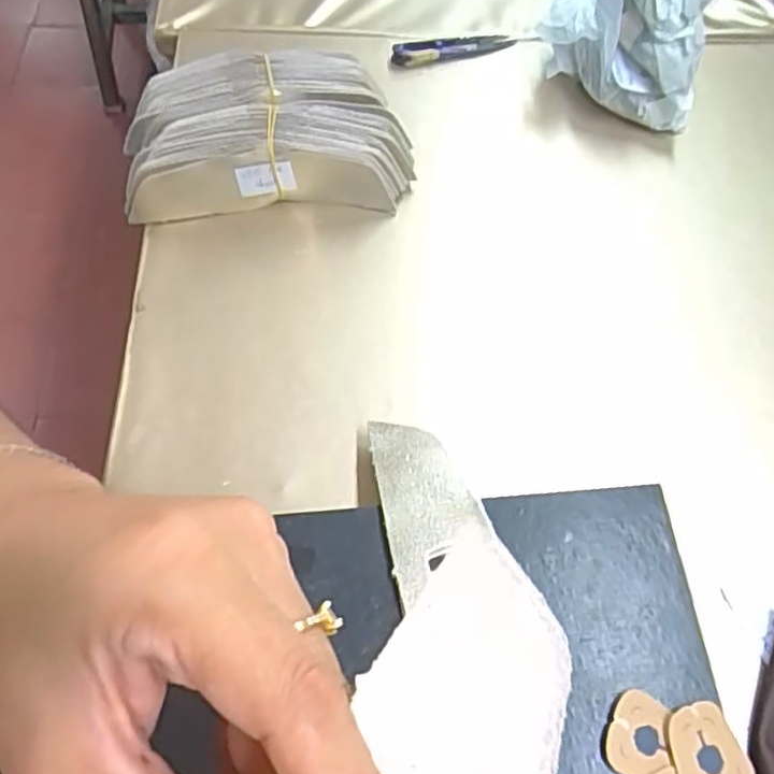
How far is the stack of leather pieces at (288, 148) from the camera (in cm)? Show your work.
Edge pixels: (125, 154), (409, 139)
Actual size ≈ 18.8 cm
Apparent size = √((409 − 125)² + (154 − 139)²) = 284 px
Focal length ≈ 700 px
Depth = focal length × actual size ÷ apparent size = 700 × 18.8 ÷ 284 = 46.3 cm
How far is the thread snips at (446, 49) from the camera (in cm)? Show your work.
Edge pixels: (390, 56), (517, 41)
Actual size ≈ 10.1 cm
Apparent size = √((517 − 390)² + (56 − 41)²) = 128 px
Depth = focal length × actual size ÷ apparent size = 700 × 10.1 ÷ 128 = 55.2 cm
